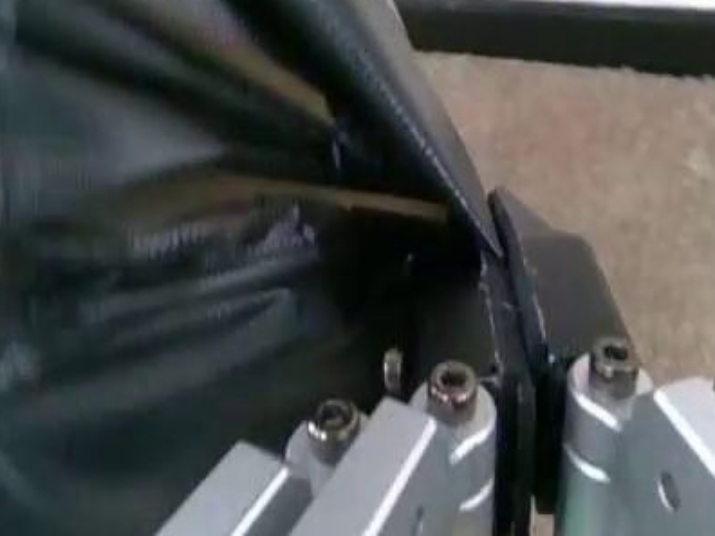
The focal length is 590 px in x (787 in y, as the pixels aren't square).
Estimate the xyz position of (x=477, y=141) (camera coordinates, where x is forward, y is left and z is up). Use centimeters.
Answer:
(51.6, -10.9, 8.6)

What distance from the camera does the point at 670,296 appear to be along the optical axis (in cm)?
40.5

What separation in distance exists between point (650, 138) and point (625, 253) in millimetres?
78

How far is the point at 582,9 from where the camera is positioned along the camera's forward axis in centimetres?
45.3

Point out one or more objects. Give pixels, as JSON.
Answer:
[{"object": "bag", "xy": [389, 110]}]

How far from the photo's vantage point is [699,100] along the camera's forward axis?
435 mm

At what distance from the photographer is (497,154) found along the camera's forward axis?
1.649 ft

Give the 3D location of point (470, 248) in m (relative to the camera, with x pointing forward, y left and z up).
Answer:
(0.126, -0.025, 0.003)

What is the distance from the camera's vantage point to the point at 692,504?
70mm

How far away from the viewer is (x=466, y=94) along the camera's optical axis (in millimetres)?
537

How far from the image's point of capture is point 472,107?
53.0 cm

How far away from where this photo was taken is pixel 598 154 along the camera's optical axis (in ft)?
1.511
